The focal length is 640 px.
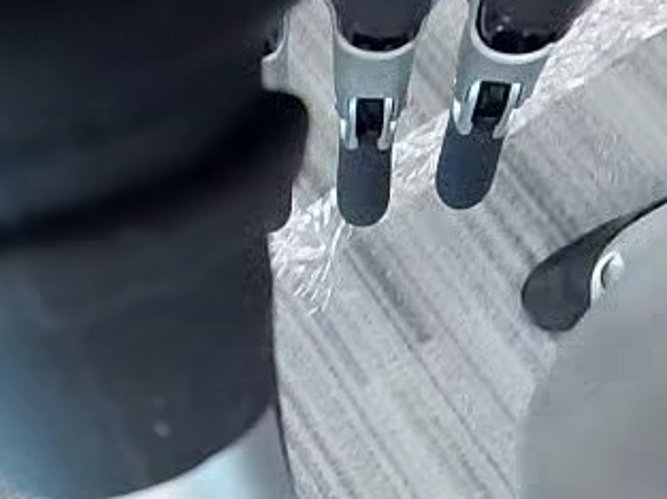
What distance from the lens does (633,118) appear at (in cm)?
57.9

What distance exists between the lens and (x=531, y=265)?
0.558 metres

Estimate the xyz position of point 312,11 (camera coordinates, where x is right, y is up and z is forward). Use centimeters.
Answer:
(-2.3, 22.2, 67.1)

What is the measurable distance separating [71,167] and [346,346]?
535 mm

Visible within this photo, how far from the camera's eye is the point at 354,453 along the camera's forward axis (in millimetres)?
541

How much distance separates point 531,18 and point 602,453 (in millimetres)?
104

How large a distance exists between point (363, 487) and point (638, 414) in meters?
0.411

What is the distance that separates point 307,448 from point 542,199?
293 mm

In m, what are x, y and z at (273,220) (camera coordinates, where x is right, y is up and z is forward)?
(-0.006, 0.003, 0.063)

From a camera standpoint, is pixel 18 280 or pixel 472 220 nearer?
pixel 18 280

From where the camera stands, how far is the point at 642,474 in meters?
0.139

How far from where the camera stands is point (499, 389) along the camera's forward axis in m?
0.533

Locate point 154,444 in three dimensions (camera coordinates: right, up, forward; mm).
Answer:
(-16, -17, 53)

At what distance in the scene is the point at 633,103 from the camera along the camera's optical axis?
0.583m

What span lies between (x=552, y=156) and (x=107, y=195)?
57.7cm

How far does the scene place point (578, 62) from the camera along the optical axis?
604mm

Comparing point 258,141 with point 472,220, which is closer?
point 258,141

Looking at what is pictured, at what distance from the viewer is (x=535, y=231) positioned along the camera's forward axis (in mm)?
566

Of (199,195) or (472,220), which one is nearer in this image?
(199,195)

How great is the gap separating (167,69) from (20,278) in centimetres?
1.8

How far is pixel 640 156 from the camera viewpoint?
0.569 metres
